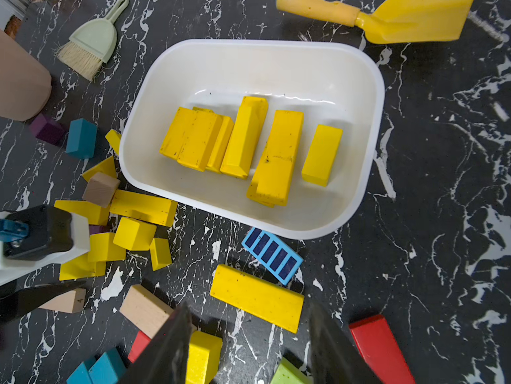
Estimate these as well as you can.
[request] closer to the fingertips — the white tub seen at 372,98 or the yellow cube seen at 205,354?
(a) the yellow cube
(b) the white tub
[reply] (a)
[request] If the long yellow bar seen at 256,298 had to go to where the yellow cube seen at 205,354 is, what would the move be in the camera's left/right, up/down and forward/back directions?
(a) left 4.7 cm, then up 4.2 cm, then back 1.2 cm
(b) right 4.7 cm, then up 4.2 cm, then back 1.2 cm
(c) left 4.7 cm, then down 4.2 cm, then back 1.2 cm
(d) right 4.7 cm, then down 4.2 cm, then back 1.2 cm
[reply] (c)
